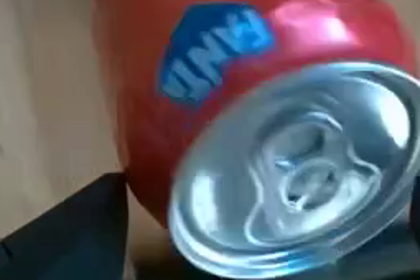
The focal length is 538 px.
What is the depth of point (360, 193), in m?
0.110
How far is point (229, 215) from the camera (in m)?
0.101
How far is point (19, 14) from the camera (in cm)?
19.1
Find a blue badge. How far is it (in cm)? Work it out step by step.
Position in the image: (210, 46)
Edge pixels: (158, 82), (253, 10)
Apparent size = sqrt((253 - 158)^2 + (82 - 10)^2) = 119 px
True size ≈ 2.0 cm
Depth = focal length * true size / apparent size = 538 * 2.0 / 119 = 9.0 cm
